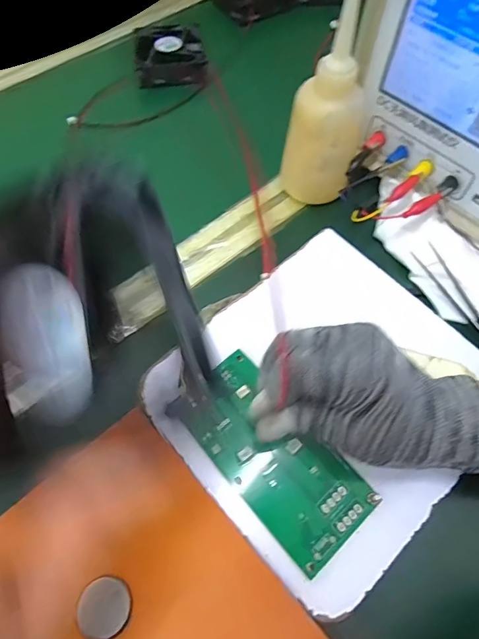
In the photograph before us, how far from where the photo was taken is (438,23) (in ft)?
0.951

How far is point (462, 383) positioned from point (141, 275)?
0.254 meters

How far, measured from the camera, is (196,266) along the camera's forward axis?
36.4 centimetres

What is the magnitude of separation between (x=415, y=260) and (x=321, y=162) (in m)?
0.114

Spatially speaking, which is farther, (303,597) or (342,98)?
(342,98)

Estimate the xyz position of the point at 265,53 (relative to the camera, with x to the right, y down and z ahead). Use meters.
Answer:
(0.033, -0.339, 0.538)

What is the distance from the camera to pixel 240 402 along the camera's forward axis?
28.6 cm

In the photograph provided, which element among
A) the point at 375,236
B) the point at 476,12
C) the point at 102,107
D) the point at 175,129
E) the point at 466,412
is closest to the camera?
the point at 466,412

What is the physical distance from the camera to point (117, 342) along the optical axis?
318 millimetres

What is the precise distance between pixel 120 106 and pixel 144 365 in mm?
374

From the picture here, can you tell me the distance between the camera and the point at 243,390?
288 millimetres

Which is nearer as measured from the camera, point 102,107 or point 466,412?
point 466,412

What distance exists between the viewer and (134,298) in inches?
13.61

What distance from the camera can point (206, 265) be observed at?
1.203ft

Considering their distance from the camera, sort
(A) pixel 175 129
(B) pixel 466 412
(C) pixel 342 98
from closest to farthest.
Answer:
1. (B) pixel 466 412
2. (C) pixel 342 98
3. (A) pixel 175 129

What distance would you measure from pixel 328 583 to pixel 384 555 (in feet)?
0.124

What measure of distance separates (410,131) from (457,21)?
83mm

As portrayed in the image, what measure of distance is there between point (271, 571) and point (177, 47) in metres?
0.519

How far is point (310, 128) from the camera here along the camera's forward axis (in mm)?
339

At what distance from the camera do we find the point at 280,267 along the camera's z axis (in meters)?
0.344

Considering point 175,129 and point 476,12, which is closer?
point 476,12

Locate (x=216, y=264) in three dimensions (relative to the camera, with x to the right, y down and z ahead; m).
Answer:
(-0.021, -0.048, 0.369)

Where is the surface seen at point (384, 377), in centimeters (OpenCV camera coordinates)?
(7.4, 3.0, 21.4)
